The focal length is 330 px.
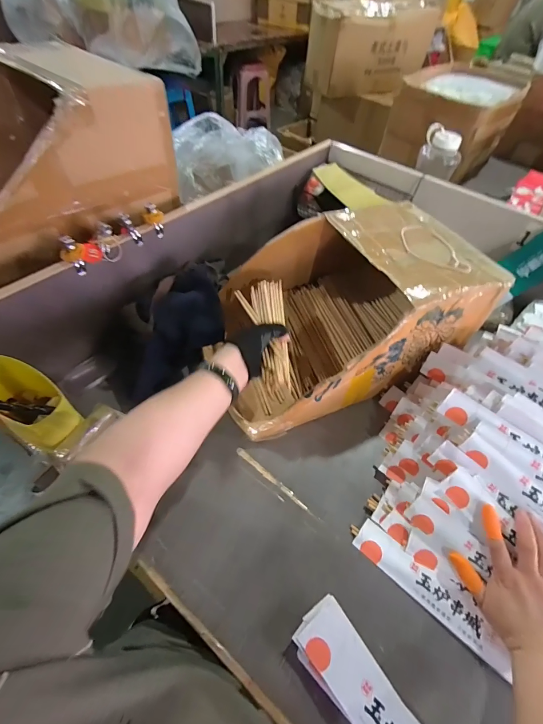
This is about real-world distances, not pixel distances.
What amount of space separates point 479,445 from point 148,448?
17.80 inches

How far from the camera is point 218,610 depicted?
42.2cm

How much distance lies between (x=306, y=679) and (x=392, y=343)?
1.498ft

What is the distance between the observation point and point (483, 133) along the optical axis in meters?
1.09

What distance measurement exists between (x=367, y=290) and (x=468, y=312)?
234 millimetres

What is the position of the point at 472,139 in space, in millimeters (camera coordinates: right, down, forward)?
(658, -725, 1063)

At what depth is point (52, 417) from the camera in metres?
0.44

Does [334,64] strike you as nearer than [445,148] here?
No

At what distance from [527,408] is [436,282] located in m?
0.23

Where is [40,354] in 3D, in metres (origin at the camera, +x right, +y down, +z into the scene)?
(-0.383, -0.012, 0.539)

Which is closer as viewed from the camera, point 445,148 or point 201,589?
point 201,589

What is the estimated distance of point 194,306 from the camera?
59.7 cm

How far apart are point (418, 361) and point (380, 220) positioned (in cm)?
28.1

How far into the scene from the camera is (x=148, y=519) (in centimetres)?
33.7

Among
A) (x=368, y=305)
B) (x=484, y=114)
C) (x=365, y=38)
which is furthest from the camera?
(x=365, y=38)

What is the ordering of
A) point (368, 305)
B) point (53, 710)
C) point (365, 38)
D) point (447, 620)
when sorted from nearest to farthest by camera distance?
point (53, 710) < point (447, 620) < point (368, 305) < point (365, 38)

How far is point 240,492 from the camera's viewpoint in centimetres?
50.5

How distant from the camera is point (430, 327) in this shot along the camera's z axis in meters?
0.55

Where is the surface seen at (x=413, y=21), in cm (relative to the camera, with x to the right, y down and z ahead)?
(69.8, -167.2, 159.9)

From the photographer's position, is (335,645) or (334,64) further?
(334,64)

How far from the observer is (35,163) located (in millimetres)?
481

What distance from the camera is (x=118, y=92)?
0.51 m

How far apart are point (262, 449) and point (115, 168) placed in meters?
0.55
